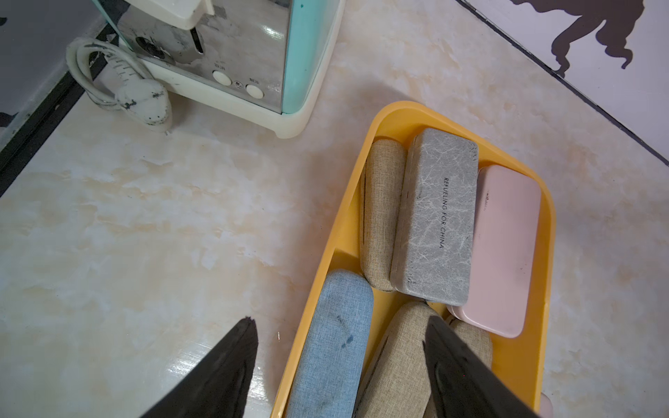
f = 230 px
Would the marbled grey case at 437,205 sit on the right once the photo is rotated through 180 degrees?
[1] yes [2] no
[2] no
Which side edge of the image, left or right, would the marbled grey case at 437,205 reach if pushed sideways along the longest route out?
[1] right [2] left
[2] left
